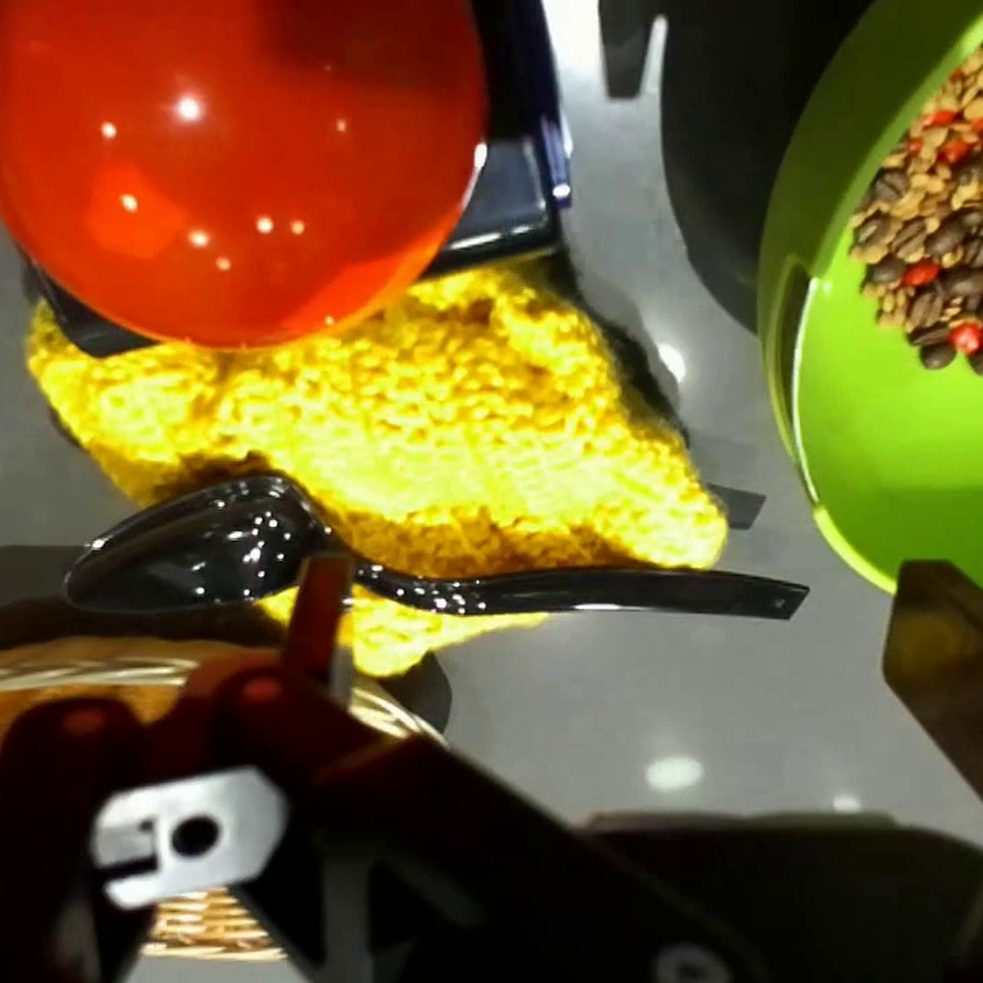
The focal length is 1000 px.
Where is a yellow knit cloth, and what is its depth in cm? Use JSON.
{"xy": [448, 418], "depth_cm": 25.2}
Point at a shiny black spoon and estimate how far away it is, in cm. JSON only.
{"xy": [212, 548], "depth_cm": 29.1}
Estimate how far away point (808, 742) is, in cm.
44.8
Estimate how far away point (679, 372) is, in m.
0.311
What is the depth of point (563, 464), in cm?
26.3
